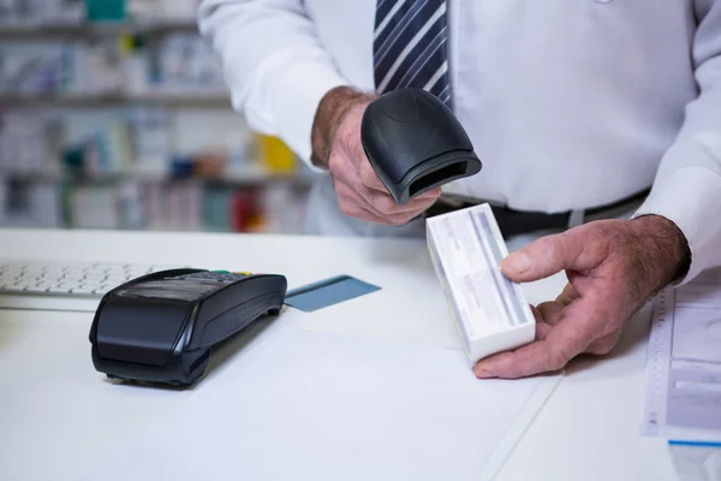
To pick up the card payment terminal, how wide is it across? 3.0 inches.
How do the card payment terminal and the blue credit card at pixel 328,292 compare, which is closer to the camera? The card payment terminal.
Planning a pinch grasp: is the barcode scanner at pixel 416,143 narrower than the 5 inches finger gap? Yes.
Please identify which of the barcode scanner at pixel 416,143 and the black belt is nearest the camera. The barcode scanner.
